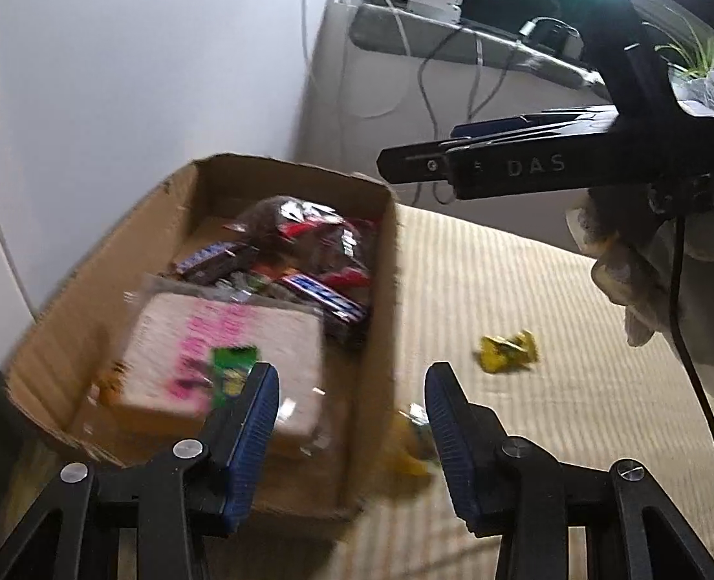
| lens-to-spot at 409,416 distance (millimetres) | 209 |
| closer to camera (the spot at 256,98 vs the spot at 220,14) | spot at 220,14 |
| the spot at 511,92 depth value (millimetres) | 577 |
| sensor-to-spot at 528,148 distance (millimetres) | 123 |
